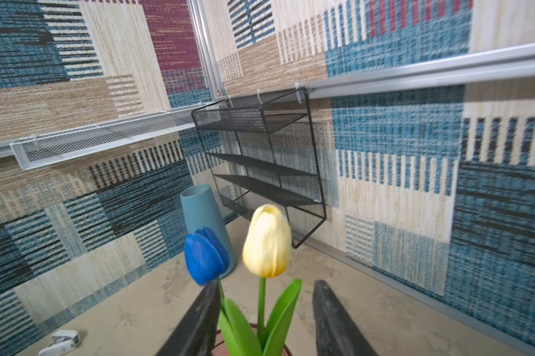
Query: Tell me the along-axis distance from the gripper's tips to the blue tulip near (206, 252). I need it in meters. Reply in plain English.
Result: Along the tool axis, the blue tulip near (206, 252) sits beyond the tool tip by 0.079 meters.
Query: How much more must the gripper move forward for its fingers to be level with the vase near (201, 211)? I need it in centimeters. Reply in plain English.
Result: To be level with the vase near (201, 211), the gripper must still advance 34.6 centimeters.
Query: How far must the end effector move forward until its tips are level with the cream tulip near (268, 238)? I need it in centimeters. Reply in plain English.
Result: Only counting the approach direction, the cream tulip near (268, 238) is forward of the fingertip plane by 5.4 centimeters.
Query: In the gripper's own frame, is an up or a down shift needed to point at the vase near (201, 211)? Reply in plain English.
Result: To aim directly at the vase near (201, 211), the end effector must shift, in its own frame, down.
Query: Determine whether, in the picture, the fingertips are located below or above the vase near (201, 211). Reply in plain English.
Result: The fingertips appear below the vase near (201, 211) in the picture.
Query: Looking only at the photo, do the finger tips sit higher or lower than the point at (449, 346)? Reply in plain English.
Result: In the photo, the finger tips appear higher than the point at (449, 346).
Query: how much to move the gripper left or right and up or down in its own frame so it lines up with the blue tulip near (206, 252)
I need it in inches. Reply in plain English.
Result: Aligning the claw with the blue tulip near (206, 252) in the gripper's frame takes 2.0 inches to the left and 2.2 inches down.
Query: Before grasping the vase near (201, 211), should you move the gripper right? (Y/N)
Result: N
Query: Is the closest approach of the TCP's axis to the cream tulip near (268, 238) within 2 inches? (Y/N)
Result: Y
